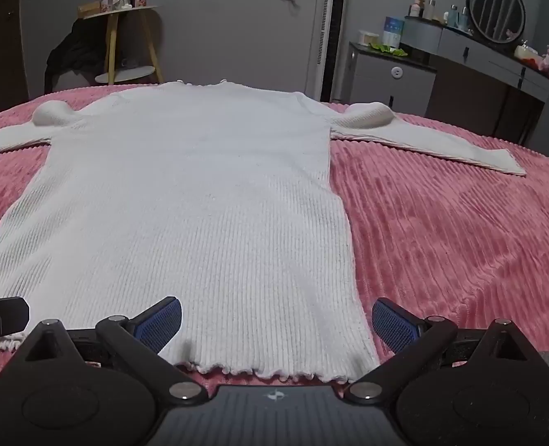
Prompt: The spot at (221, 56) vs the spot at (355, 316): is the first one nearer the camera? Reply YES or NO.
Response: NO

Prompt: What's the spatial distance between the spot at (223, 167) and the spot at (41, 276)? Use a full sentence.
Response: As the crow flies, the spot at (223, 167) to the spot at (41, 276) is 22.3 cm.

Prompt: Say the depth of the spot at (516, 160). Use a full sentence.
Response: The distance from the camera to the spot at (516, 160) is 45.0 cm.

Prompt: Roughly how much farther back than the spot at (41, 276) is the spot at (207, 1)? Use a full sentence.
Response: The distance from the camera to the spot at (207, 1) minus the distance to the spot at (41, 276) comes out to 123.5 cm.

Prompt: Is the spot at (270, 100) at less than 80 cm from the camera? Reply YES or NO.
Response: YES

